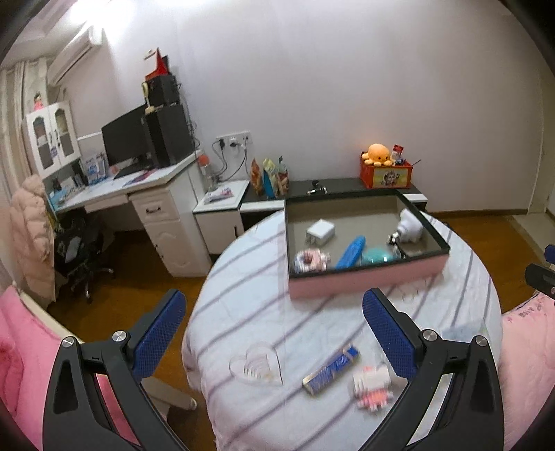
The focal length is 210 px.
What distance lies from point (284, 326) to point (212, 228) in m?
1.134

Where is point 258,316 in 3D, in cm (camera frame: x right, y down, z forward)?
(-2.1, 13.1, 30.0)

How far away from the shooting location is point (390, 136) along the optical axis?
48.90 inches

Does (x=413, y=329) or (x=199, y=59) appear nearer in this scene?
(x=413, y=329)

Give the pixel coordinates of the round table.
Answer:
(249, 305)

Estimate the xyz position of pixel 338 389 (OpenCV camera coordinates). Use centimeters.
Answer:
(7.8, 18.9, 19.0)

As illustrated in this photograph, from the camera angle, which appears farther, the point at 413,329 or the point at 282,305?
the point at 282,305

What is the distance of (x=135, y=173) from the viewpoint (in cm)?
123.6

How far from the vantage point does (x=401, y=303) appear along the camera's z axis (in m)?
0.272

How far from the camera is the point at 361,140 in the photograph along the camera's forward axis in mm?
1294

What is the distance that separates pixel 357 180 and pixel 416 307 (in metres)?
1.274

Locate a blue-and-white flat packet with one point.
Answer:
(467,331)

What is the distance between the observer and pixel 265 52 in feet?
3.323

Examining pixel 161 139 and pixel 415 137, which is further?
pixel 415 137

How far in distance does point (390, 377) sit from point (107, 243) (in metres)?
2.576

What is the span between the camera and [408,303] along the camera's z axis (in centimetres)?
26.8

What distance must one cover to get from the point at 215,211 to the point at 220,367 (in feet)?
3.600

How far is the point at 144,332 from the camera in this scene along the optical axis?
6.5 cm

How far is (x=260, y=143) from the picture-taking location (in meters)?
1.380
